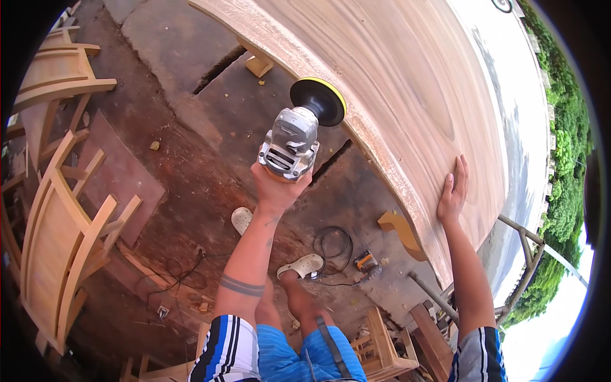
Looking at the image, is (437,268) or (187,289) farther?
(187,289)

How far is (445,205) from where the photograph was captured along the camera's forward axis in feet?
1.109

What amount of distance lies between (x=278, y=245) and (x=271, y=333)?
0.530m

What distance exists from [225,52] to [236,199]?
62.5 centimetres

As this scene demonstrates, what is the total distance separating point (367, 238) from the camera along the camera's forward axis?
964 mm

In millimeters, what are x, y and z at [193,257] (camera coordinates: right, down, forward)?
(-591, 324, 936)

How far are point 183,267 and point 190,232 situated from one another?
10.44 inches

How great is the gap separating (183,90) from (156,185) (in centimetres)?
46.2

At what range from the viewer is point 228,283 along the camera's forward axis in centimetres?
30.3

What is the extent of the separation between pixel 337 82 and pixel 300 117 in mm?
96

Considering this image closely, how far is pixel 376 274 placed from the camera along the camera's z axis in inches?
35.15

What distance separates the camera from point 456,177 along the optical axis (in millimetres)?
342

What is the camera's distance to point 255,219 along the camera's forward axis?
1.066 ft

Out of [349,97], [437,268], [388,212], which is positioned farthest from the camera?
[388,212]

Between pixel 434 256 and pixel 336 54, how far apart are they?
516 millimetres

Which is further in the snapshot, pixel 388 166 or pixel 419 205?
pixel 419 205

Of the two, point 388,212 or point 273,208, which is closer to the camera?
point 273,208

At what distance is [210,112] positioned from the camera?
2.070 feet

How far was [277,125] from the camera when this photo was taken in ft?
0.725

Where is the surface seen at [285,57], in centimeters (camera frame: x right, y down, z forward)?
(-2.0, -19.7, 22.0)

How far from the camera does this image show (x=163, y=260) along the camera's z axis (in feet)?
3.053

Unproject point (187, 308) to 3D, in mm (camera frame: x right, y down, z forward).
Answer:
(-765, 748, 1018)

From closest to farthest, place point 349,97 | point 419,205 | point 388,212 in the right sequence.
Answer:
point 349,97 < point 419,205 < point 388,212
